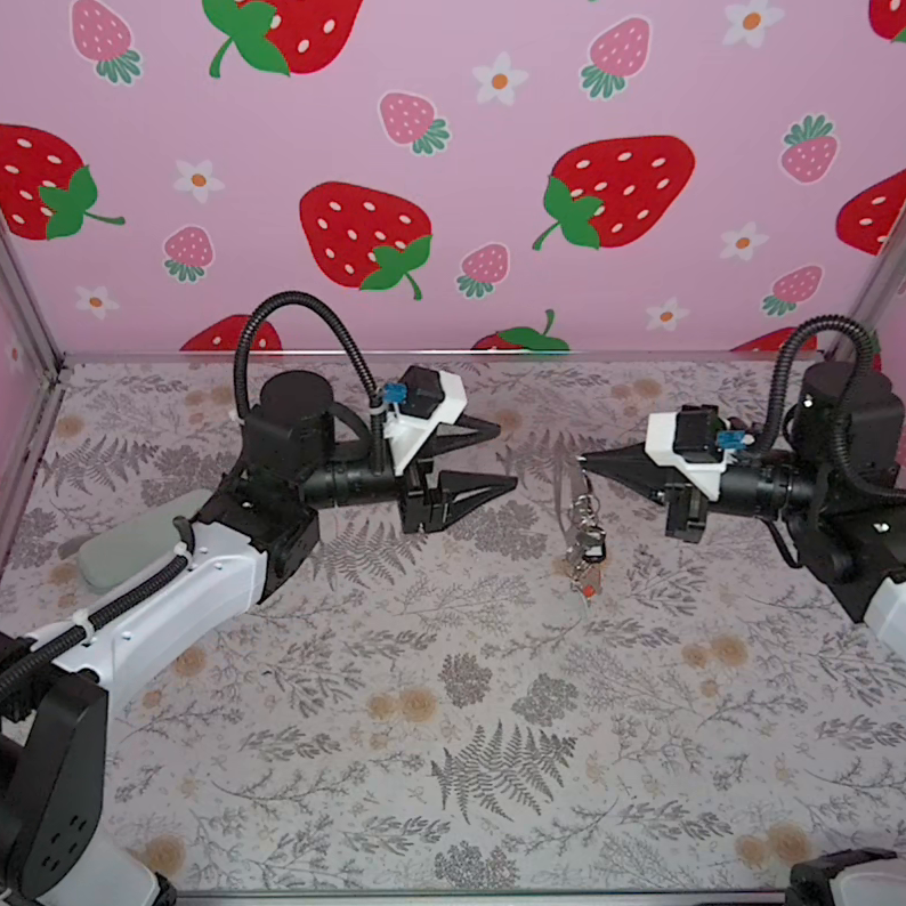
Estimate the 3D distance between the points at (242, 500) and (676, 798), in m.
0.547
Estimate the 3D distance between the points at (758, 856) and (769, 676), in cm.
19.5
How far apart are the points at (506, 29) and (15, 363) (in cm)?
81.0
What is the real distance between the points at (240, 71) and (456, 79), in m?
0.248
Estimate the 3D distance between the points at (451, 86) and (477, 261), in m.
0.256
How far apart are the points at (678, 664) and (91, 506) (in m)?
0.743
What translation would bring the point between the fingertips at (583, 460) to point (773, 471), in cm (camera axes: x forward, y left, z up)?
-6.6, -12.9, -0.7
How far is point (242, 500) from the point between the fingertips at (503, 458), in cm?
23.3
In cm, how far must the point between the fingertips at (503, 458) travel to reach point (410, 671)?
32.4
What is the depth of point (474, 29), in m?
0.920
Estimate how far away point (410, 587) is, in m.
1.001
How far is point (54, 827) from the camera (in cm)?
45.5
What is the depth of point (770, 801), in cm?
84.6
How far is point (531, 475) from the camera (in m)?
1.111
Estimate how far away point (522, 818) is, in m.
0.836
